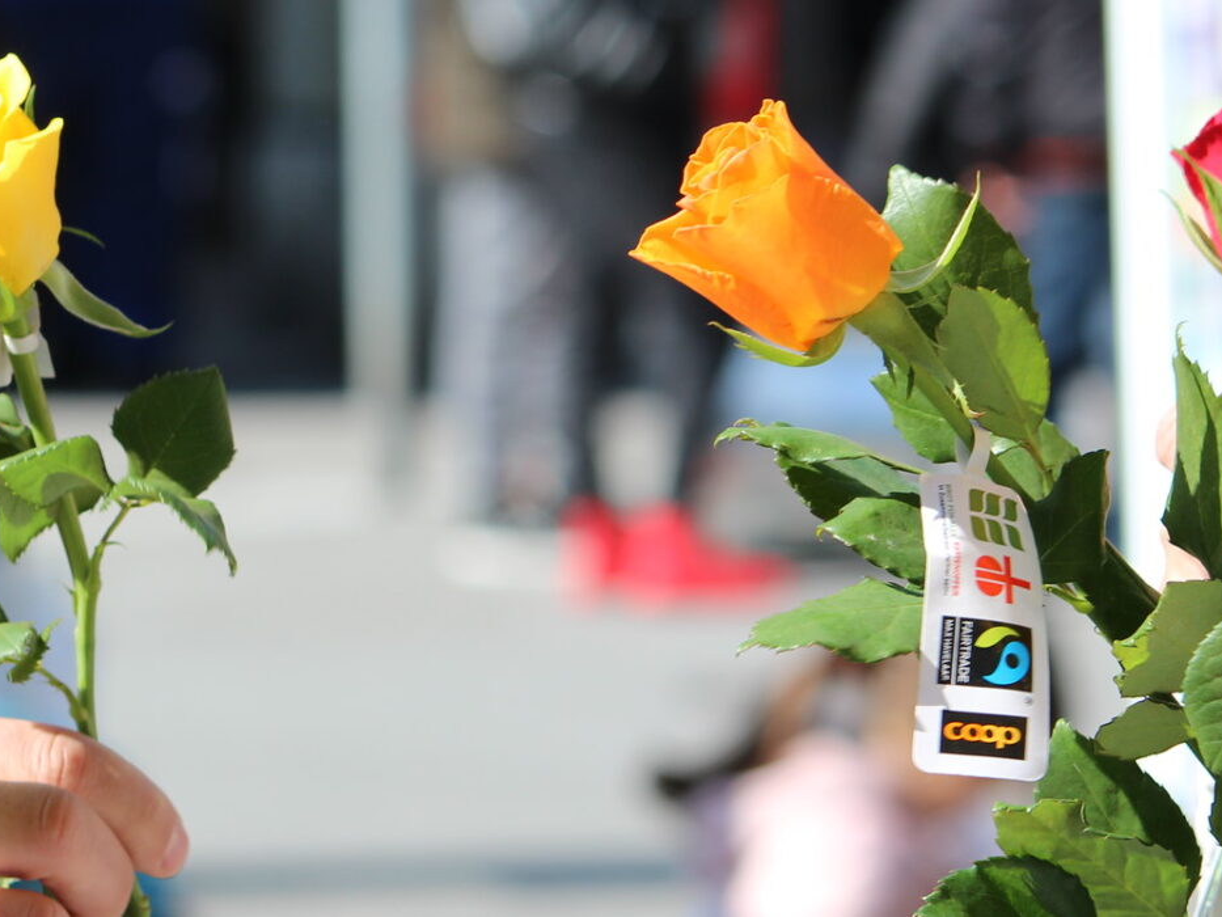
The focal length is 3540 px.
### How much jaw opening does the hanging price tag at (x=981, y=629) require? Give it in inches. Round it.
Approximately 1 inch

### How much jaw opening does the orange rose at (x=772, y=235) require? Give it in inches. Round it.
Approximately 2 inches

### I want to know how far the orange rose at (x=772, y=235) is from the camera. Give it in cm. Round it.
Approximately 74 centimeters

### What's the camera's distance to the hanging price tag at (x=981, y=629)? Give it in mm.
Approximately 777 millimeters

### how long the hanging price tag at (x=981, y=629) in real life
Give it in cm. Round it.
Approximately 8 centimeters

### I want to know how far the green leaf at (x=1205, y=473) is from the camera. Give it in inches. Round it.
Approximately 31 inches

